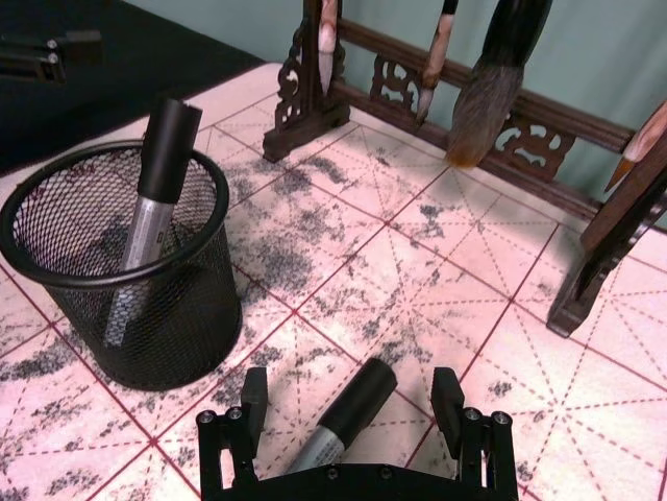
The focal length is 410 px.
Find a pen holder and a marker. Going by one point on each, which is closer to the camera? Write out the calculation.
Pen holder: at (74, 296), depth ≈ 15.8 cm
Marker: at (348, 408), depth ≈ 20.2 cm
Depths: 15.8 < 20.2
Answer: pen holder
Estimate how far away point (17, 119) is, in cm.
37.2
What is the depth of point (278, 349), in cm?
23.8
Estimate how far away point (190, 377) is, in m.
0.22
